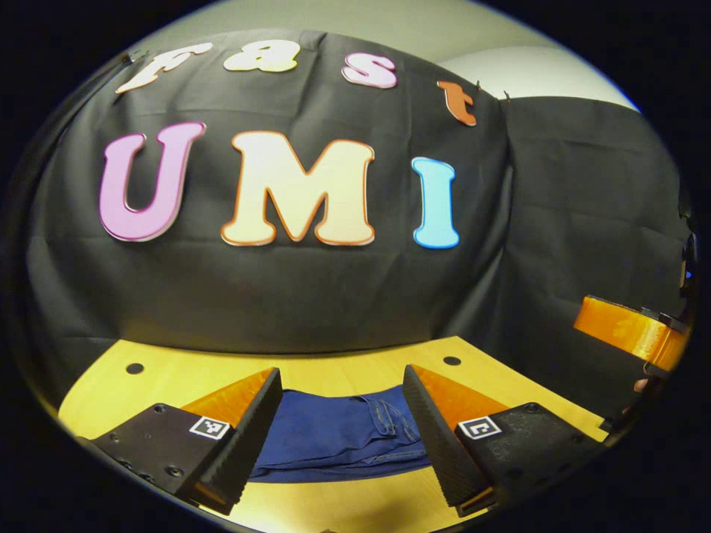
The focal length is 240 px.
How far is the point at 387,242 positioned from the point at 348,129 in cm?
33.9

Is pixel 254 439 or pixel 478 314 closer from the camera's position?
pixel 254 439

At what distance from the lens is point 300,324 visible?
1.927ft

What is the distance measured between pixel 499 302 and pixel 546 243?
32.2 centimetres

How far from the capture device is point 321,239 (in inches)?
21.30

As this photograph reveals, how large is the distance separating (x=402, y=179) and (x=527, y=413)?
602 millimetres

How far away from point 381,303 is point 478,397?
0.549 metres

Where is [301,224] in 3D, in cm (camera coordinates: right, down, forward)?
(-12.0, -10.5, 51.8)

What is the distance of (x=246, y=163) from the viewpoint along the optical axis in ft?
1.423

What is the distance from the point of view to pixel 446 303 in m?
0.734

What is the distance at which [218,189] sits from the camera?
42.7 centimetres

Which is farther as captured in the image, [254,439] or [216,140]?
[216,140]

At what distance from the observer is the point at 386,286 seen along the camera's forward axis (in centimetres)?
63.3

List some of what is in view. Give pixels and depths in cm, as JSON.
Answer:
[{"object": "table", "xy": [331, 374], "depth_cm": 54.4}]

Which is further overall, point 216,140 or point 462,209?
point 462,209

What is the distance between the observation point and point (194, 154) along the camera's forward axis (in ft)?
1.260

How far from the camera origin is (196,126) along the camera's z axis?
1.165 feet

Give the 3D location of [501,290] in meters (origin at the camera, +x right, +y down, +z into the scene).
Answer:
(0.561, 0.101, 0.806)
